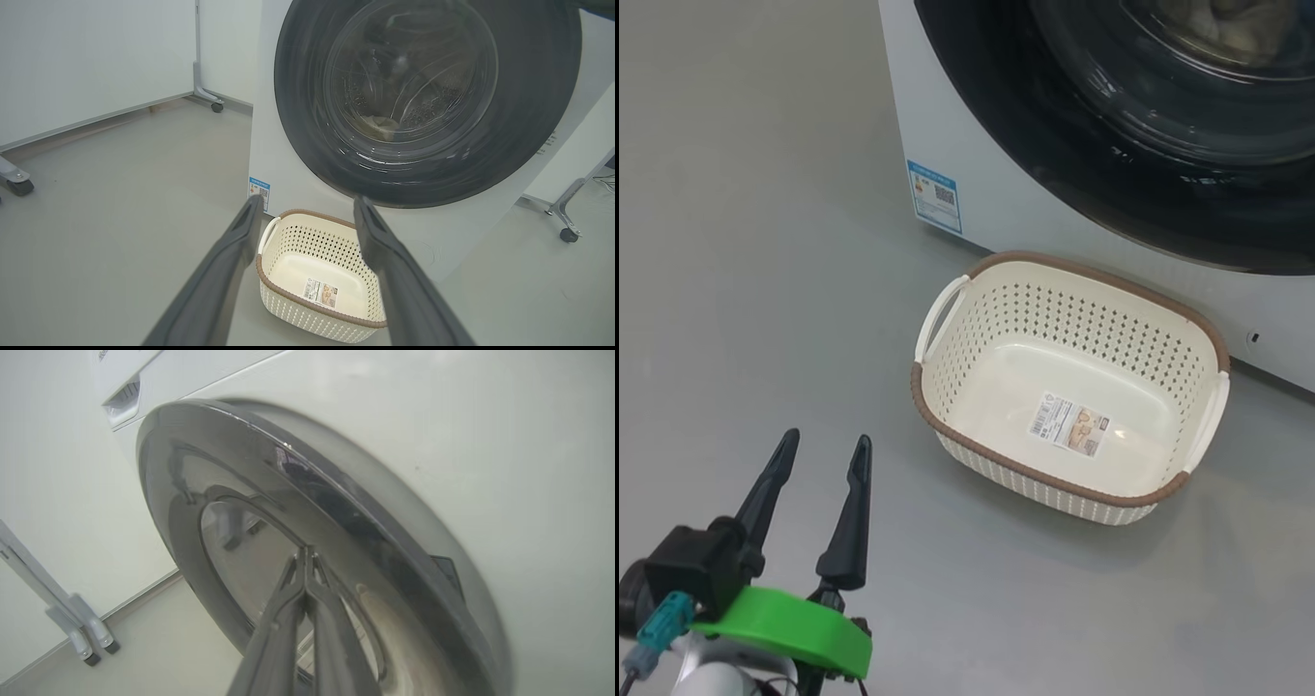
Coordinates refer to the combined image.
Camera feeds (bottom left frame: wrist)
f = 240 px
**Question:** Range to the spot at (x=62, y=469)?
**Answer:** That's 78.8 centimetres.

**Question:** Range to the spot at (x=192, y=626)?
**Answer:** That's 88.2 centimetres.

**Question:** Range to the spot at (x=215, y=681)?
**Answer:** That's 68.2 centimetres.

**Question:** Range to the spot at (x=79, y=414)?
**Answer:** That's 78.6 centimetres.

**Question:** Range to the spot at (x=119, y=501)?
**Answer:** That's 92.5 centimetres.

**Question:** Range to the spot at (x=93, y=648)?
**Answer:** That's 87.3 centimetres.

